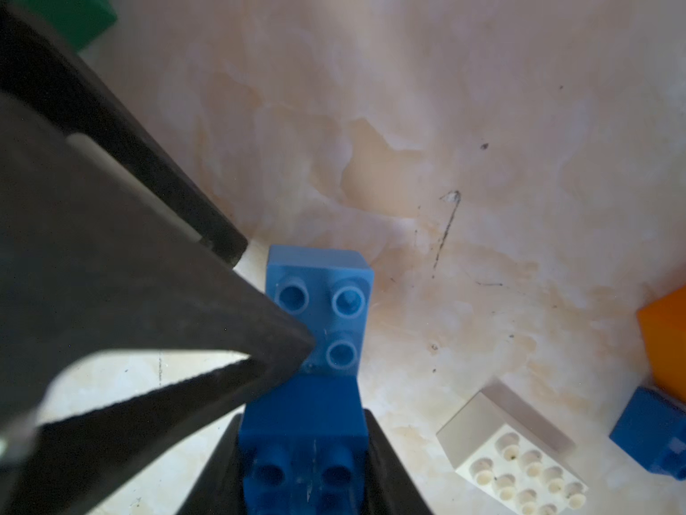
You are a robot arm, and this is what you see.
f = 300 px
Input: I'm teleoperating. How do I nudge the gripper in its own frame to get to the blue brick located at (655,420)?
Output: Right by 17.0 centimeters, down by 4.2 centimeters, forward by 3.7 centimeters.
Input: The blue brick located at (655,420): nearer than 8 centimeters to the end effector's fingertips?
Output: No.
